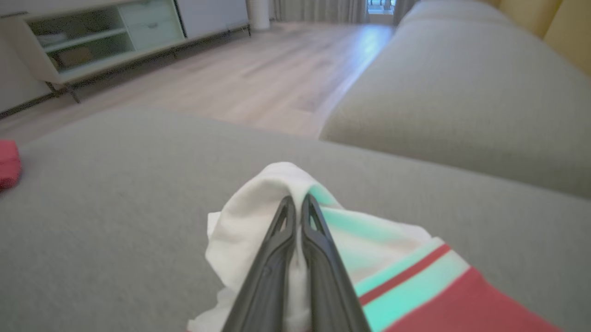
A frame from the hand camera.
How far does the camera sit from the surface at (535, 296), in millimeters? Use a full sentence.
The camera sees the surface at (535, 296) at a depth of 134 millimeters.

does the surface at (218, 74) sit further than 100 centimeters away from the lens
Yes.

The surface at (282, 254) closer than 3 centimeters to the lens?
No.

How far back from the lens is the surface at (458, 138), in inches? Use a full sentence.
From where the picture was taken, the surface at (458, 138) is about 13.7 inches away.

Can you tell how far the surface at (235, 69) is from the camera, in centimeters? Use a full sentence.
The distance from the camera to the surface at (235, 69) is 172.2 centimeters.

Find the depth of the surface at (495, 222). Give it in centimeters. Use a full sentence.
The depth of the surface at (495, 222) is 18.2 centimeters.

